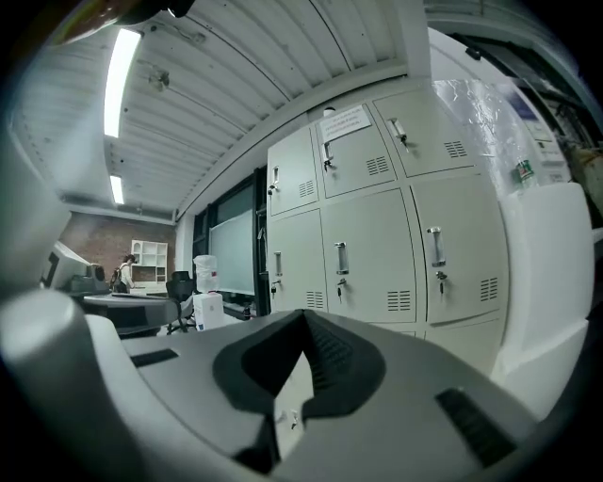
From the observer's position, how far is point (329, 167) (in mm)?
533

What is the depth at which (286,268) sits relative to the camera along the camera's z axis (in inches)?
23.56

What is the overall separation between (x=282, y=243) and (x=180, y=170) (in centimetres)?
288.4

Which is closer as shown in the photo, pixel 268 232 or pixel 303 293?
pixel 303 293

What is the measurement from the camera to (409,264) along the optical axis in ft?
1.184

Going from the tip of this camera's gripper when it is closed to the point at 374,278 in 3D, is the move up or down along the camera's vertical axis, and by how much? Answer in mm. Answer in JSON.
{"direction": "down", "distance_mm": 62}

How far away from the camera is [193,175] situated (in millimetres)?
2203

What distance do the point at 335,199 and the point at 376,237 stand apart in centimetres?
20.2

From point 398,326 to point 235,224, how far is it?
8.047 ft

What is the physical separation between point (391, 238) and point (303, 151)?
0.546m

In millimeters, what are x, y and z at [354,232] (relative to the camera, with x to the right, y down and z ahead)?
(168, -29, 460)

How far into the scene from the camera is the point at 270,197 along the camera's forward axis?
0.695 m

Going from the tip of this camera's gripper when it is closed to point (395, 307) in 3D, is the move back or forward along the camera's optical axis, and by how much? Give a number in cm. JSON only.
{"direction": "forward", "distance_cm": 26.2}

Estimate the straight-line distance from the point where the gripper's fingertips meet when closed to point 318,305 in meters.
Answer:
0.446

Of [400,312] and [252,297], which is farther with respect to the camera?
[252,297]

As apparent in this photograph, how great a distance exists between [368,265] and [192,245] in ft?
13.615

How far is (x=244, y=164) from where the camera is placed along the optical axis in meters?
1.858

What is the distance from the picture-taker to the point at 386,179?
1.355 feet

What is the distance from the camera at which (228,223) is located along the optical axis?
2.382 metres

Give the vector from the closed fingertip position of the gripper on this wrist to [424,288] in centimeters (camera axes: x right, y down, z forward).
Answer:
(35.3, 8.3, 22.3)

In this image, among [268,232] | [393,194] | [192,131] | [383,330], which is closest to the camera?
[383,330]

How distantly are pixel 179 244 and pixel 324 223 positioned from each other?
438.1 cm

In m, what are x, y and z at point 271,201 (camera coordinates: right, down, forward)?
(-0.164, -0.200, 0.689)

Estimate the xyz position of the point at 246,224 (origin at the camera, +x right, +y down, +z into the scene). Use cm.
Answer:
(-88.1, -26.0, 205.5)

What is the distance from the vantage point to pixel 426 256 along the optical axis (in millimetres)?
335

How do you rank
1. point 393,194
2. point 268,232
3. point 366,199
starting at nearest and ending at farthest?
point 393,194 < point 366,199 < point 268,232

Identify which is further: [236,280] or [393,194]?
[236,280]
